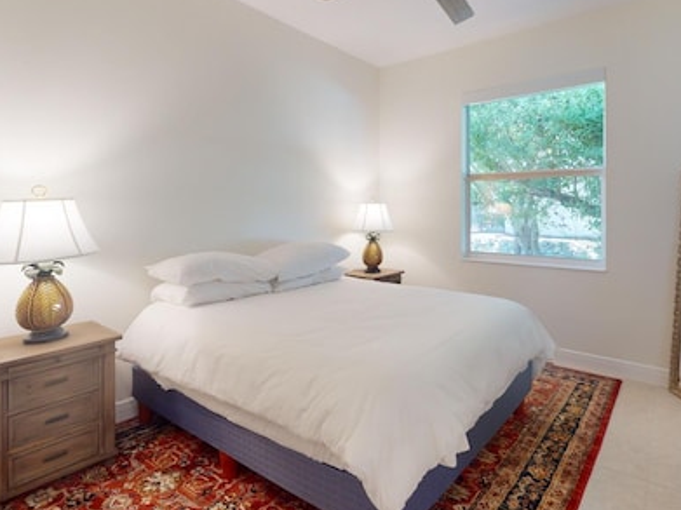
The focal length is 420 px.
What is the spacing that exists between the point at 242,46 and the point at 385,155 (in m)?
1.71

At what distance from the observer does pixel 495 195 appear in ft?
12.0

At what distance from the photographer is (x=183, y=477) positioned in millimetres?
2127

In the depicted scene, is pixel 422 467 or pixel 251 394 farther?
pixel 251 394

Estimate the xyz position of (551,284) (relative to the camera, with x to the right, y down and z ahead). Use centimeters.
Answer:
(177, 25, 323)

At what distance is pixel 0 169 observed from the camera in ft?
7.73

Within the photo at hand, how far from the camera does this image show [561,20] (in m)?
3.01

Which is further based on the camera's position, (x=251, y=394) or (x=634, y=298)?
(x=634, y=298)

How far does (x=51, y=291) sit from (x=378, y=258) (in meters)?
2.46

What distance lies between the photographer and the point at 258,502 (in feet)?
6.24

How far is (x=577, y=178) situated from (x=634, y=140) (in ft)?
1.67

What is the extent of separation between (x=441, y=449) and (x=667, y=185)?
2579 mm

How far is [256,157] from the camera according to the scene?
3377 millimetres

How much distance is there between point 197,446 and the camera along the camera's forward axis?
2.41 metres

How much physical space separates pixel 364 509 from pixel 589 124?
3.13 meters

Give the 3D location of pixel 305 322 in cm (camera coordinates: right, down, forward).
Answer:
(-15, 34, 215)

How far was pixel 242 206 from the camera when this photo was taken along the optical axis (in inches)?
131

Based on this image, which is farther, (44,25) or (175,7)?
(175,7)

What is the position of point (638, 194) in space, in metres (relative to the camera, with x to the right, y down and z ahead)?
(2.20, -0.45, 2.73)

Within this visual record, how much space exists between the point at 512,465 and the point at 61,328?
92.6 inches

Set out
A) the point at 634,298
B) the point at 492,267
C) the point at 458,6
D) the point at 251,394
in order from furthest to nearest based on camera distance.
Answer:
the point at 492,267, the point at 634,298, the point at 458,6, the point at 251,394

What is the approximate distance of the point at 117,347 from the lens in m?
2.70

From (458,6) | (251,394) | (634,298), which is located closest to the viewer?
(251,394)
